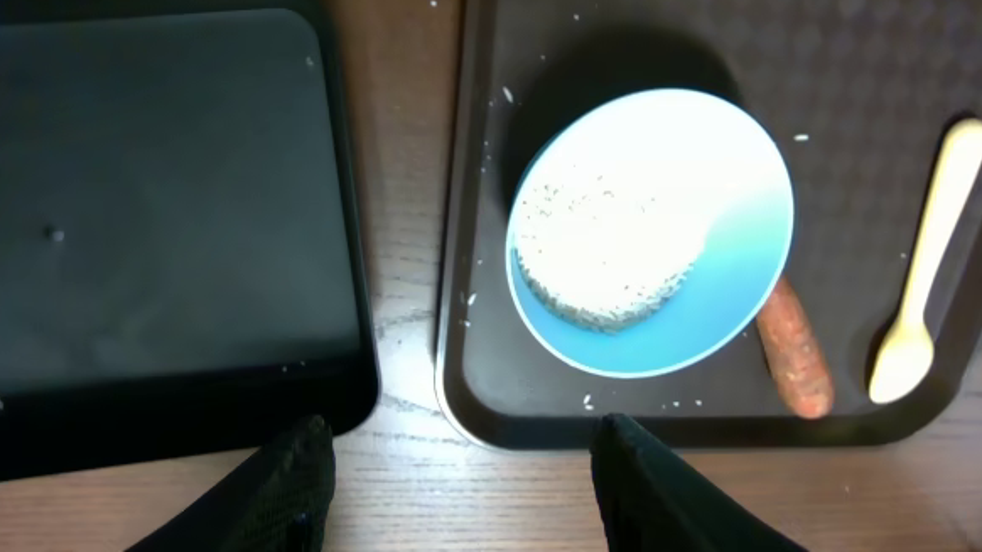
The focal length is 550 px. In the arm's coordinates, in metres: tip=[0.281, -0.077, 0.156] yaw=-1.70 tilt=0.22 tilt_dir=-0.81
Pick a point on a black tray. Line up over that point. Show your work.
Black tray: at (134, 340)
Spot straight below the gripper: (407, 219)
Offset right in the image ~ -0.128 m
Offset up in the image ~ -0.054 m
Image right, in the arm's axes = (cos(yaw), sin(yaw)) = (cos(-1.70), sin(-1.70)) = (-0.129, -0.992)
Image up, in the arm's axes = (-sin(yaw), cos(yaw)) = (0.992, -0.129)
Move = offset right * image right + offset up * image up = -0.128 * (-0.129, -0.992) + (-0.054) * (0.992, -0.129) = (-0.037, 0.134) m
New position = tip + move = (0.281, -0.077) + (-0.037, 0.134) = (0.244, 0.057) m
Length of the move = sqrt((-0.037)**2 + 0.134**2) = 0.139 m
Already lined up (within 0.02 m)? 0.139 >= 0.02, so no
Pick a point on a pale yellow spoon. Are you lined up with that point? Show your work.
Pale yellow spoon: at (905, 355)
Spot straight below the gripper: (407, 219)
Offset right in the image ~ 0.279 m
Offset up in the image ~ -0.085 m
Image right, in the arm's axes = (cos(yaw), sin(yaw)) = (cos(-1.70), sin(-1.70)) = (-0.129, -0.992)
Image up, in the arm's axes = (-sin(yaw), cos(yaw)) = (0.992, -0.129)
Move = offset right * image right + offset up * image up = 0.279 * (-0.129, -0.992) + (-0.085) * (0.992, -0.129) = (-0.120, -0.266) m
New position = tip + move = (0.281, -0.077) + (-0.120, -0.266) = (0.161, -0.343) m
Length of the move = sqrt((-0.120)**2 + (-0.266)**2) = 0.292 m
Lined up (within 0.02 m)? 0.292 >= 0.02, so no
